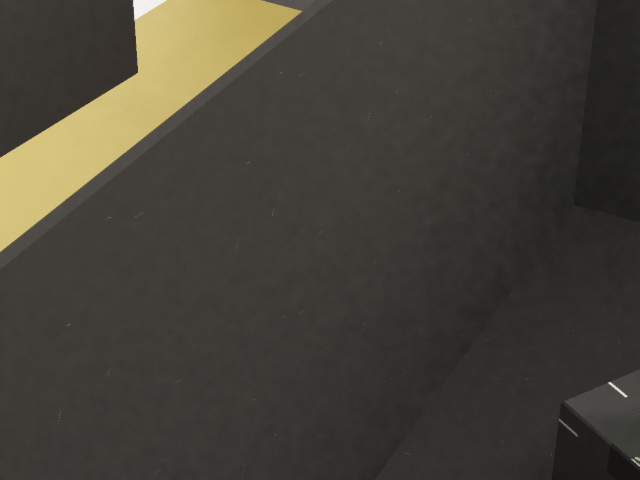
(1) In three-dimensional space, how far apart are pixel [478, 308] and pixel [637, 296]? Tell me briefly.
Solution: approx 0.084 m
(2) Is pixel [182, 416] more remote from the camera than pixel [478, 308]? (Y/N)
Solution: N
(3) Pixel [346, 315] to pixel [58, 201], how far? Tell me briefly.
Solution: About 0.288 m apart.
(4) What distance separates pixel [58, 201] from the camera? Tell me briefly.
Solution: Looks like 0.756 m.
